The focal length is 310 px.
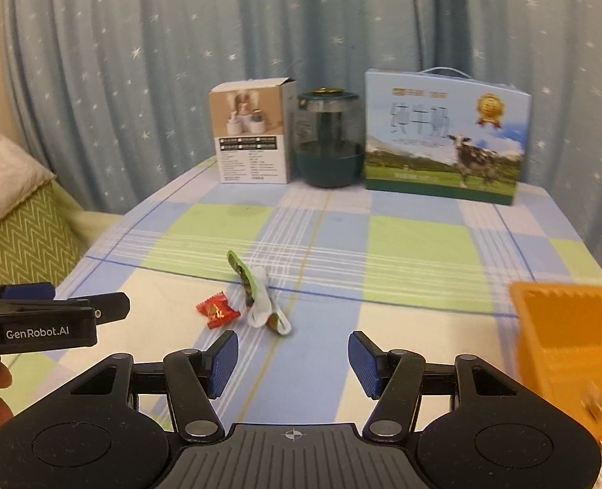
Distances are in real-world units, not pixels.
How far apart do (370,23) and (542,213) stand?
1.592 feet

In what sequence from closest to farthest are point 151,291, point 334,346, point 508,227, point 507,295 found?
point 334,346
point 507,295
point 151,291
point 508,227

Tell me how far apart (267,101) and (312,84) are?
263mm

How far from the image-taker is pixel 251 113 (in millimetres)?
509

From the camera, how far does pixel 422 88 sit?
1.370 feet

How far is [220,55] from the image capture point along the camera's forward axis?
661 millimetres

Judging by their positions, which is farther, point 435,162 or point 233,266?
point 435,162

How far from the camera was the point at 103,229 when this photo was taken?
936mm

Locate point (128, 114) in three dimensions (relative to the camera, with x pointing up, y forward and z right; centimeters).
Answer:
(42.4, 83.3, -54.3)

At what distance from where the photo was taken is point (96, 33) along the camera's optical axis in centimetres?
69.4

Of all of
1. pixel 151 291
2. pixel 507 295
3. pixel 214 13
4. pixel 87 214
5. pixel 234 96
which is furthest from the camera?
pixel 87 214

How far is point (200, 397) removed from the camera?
6.6cm

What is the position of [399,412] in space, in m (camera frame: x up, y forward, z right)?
(-0.037, 0.061, 0.022)

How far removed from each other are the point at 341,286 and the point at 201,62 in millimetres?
691

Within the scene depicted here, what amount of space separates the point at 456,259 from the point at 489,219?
141 millimetres

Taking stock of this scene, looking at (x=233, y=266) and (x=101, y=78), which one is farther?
(x=101, y=78)

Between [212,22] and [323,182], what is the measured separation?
1.690ft

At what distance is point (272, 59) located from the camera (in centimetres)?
64.2

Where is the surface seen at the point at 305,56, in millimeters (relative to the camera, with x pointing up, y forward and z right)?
(442, 648, 14)

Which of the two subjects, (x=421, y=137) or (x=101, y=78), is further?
(x=101, y=78)

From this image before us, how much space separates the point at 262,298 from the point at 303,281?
6.7 centimetres

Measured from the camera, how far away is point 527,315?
0.653ft

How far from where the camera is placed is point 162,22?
0.630m
